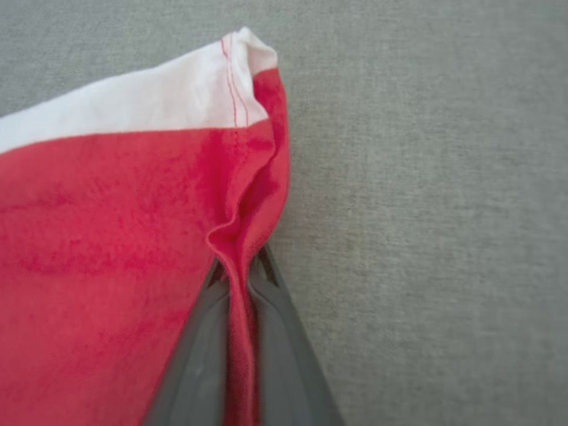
Where along the depth axis is the spot at (188, 199), counting from the camera? (Unit: cm) Round it.
11 cm
What's the depth of the spot at (486, 312) in this frame? (Unit: cm) Round it.
9 cm
How far is the spot at (144, 235) from the spot at (456, 241)? (Unit: cm) Round it.
11 cm
Could you tell me how far apart the spot at (313, 206) and the spot at (188, 199) really are? (Unit: cm) Round it.
5 cm
Camera-to-spot at (504, 170) range? (Unit: cm) Round it.
11 cm
Report the depth value at the spot at (144, 235). (Unit: cm) Round it.
11 cm
Can you estimate how far the spot at (504, 170) is from the spot at (338, 200)? (Unit: cm) Round it.
6 cm
